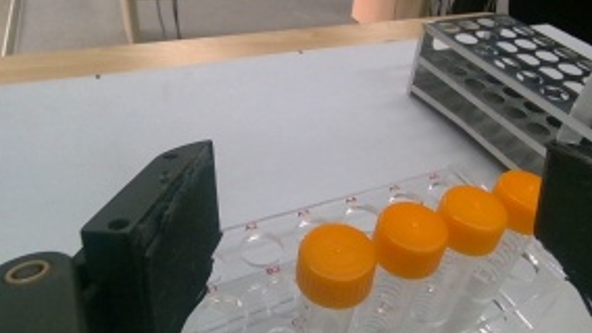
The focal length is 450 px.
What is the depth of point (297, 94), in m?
0.417
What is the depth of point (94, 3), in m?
2.350
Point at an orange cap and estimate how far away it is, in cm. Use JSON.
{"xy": [409, 232], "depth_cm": 12.6}
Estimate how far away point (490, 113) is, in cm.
35.3
